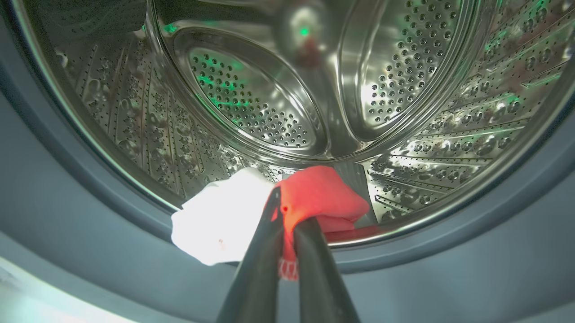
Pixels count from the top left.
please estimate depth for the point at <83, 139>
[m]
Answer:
0.177 m
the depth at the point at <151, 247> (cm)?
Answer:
17.6 cm
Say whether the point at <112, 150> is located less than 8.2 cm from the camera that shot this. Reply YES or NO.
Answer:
NO
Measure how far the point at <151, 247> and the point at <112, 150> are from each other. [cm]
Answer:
10.0 cm
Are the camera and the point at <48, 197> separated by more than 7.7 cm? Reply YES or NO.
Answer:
YES
